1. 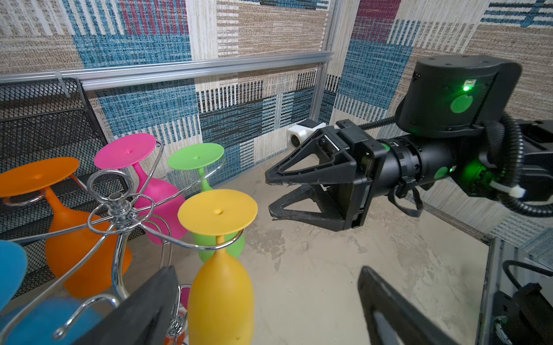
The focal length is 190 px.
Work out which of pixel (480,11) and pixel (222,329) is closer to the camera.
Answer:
pixel (222,329)
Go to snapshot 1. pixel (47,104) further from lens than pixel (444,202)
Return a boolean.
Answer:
false
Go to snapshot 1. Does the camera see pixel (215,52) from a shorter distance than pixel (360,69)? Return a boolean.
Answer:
true
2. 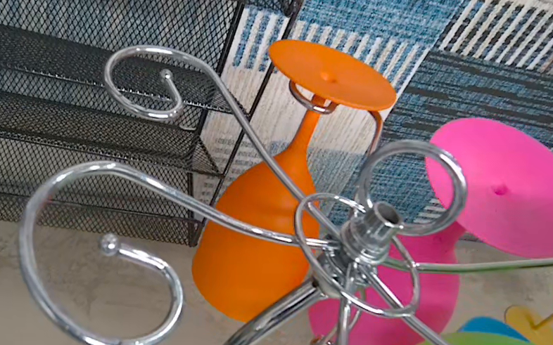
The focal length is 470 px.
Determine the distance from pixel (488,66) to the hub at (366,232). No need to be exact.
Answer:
roughly 48 cm
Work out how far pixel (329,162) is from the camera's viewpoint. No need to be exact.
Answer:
roughly 65 cm
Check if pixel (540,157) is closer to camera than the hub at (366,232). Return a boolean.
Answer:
false
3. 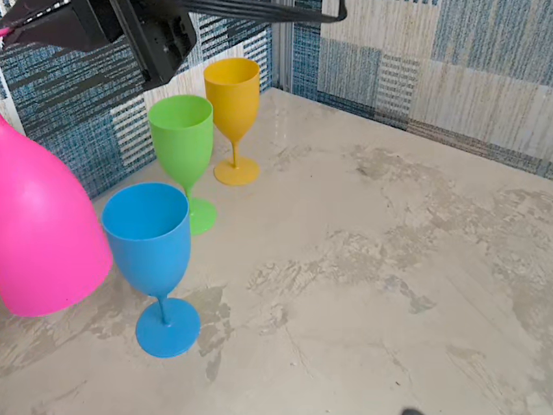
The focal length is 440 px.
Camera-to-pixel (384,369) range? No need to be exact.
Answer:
roughly 48 cm
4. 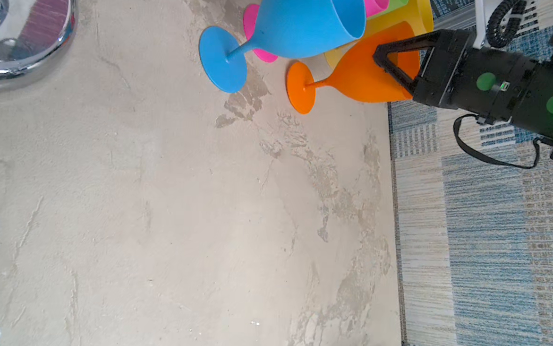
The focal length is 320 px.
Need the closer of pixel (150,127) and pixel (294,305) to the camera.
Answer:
pixel (150,127)
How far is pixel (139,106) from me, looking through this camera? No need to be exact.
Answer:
roughly 31 cm
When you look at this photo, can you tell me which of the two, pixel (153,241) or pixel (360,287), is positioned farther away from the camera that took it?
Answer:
pixel (360,287)
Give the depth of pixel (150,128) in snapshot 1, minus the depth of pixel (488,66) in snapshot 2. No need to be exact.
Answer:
-12 cm
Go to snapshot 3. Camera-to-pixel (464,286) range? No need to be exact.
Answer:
roughly 57 cm
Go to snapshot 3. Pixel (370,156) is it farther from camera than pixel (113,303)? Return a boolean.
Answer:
true
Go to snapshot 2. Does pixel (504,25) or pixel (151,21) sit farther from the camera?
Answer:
pixel (504,25)
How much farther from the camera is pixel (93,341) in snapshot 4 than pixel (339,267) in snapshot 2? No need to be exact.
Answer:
5 cm
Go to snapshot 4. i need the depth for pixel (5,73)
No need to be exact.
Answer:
roughly 22 cm
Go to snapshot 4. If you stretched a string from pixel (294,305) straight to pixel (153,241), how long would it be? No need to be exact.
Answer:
roughly 23 cm
